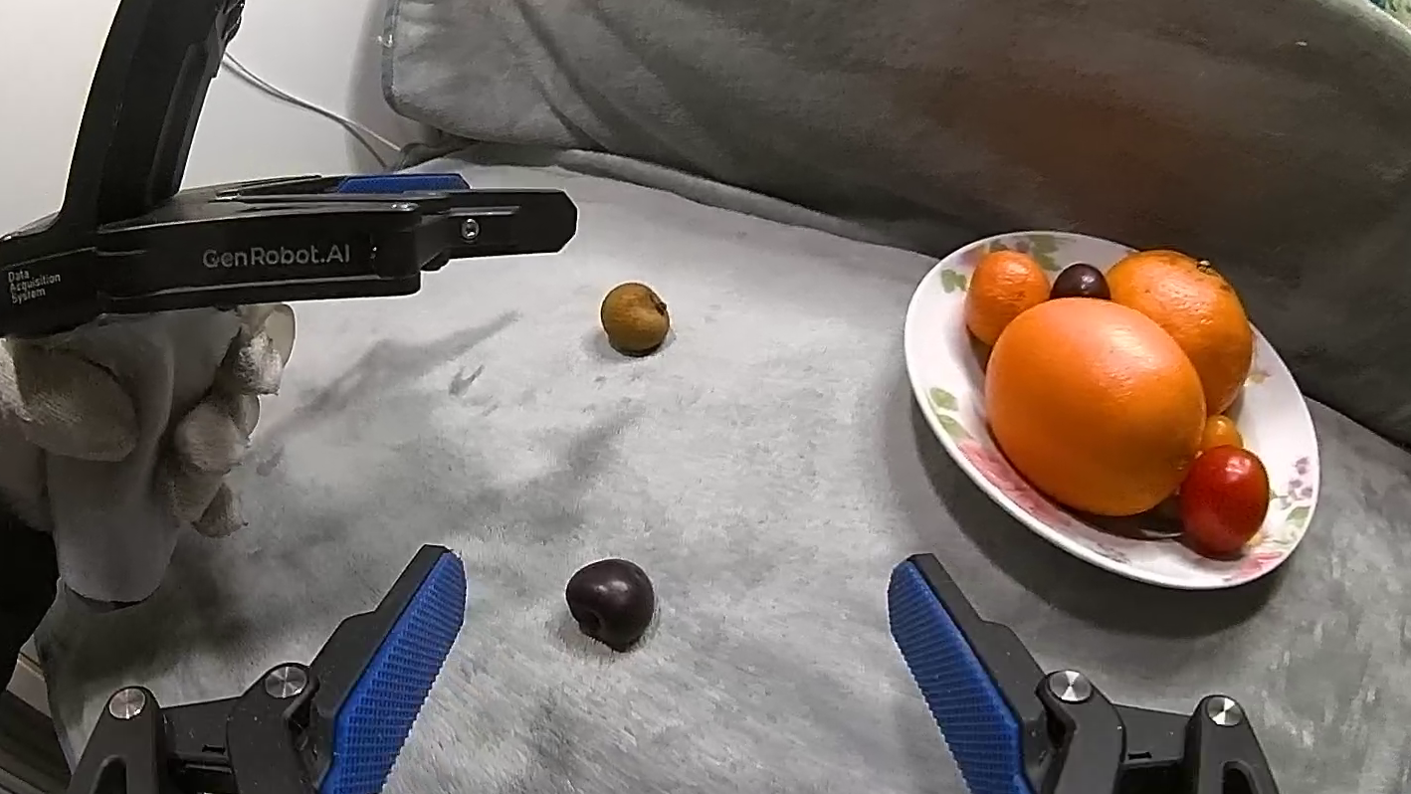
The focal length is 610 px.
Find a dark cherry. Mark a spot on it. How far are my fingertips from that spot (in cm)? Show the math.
Where the fingertips would meet: pixel (678, 562), depth ≈ 12.9 cm
Dark cherry: pixel (609, 598), depth ≈ 15.8 cm
Ahead = object depth − fingertip depth = 15.8 − 12.9 = 2.9 cm
Right of the fingertips ≈ -1.8 cm
Down from the fingertips ≈ 1.9 cm
Straight-line distance = √(ahead² + right² + down²) = √(2.9² + (-1.8)² + 1.9²) = 3.9 cm
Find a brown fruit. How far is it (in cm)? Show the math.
Location: (631, 310)
Edges: (619, 286), (651, 351)
Apparent size = √((651 − 619)² + (351 − 286)²) = 72 px
Actual size ≈ 3.0 cm
Depth = focal length × actual size ÷ apparent size = 610 × 3.0 ÷ 72 = 25.4 cm
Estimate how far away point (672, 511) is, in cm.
19.5
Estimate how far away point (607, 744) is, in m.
0.14
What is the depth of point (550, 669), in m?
0.16
